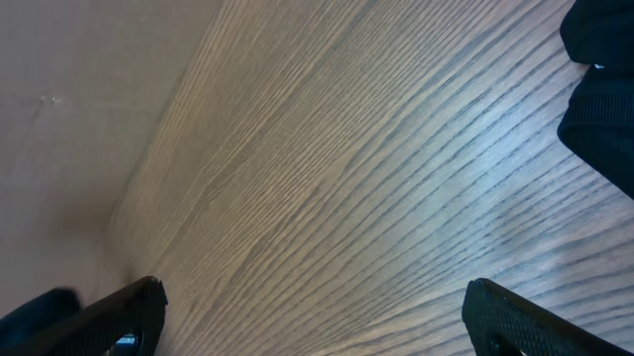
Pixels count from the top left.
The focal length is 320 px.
- the black garment at (595,133) forward distance from tips along the gripper's pointing direction: 3.3 inches
- the black garment at (595,133) offset above or below gripper aim (wrist camera): Up: 1.0 inches
- side offset from the gripper to the black garment at (595,133): Right: 5.6 inches
